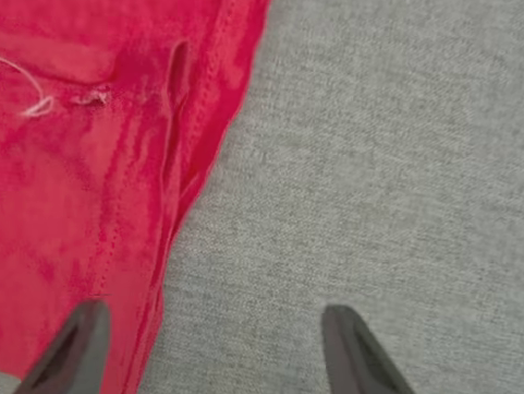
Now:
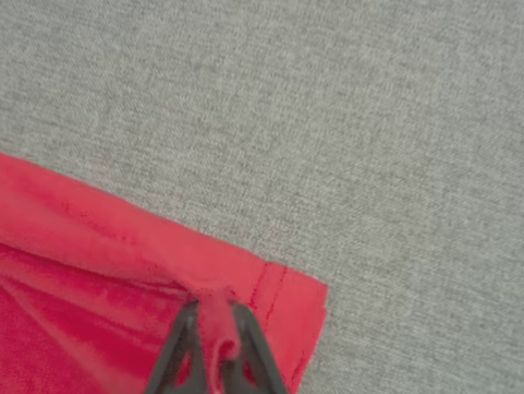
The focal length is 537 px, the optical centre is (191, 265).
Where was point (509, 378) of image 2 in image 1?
[446, 155]
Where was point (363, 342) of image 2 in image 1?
[306, 130]
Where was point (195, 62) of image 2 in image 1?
out of view
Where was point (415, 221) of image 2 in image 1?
[357, 3]
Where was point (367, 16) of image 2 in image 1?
out of view
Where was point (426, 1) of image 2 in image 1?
out of view
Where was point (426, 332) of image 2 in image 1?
[367, 116]
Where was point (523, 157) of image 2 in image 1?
out of view
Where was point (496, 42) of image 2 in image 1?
out of view
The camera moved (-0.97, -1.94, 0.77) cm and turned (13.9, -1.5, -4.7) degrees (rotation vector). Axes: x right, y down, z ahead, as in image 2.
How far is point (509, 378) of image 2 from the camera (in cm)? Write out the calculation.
Match in image 1: (446, 155)
Lens distortion: small
Without the rotation = (446, 155) rotated by (-13.9, 1.5, 4.7) degrees = (462, 308)
Parallax in y = 308 - 378 = -70 px
Pixels from centre = 308 - 265 = 43 px
Depth = (focal length × move down - pixels from centre × move ahead) / parallax = (537 × (-1.94) - 43 × 0.77) / (-70) = (-1041.78 - 33.11) / (-70) = -1074.89 / (-70) = 15.4 cm
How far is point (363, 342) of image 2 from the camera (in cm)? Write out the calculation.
Match in image 1: (306, 130)
Lens distortion: small
Without the rotation = (306, 130) rotated by (-13.9, 1.5, 4.7) degrees = (323, 273)
Parallax in y = 273 - 342 = -69 px
Pixels from centre = 273 - 265 = 8 px
Depth = (focal length × move down - pixels from centre × move ahead) / parallax = (537 × (-1.94) - 8 × 0.77) / (-69) = (-1041.78 - 6.16) / (-69) = -1047.94 / (-69) = 15.2 cm
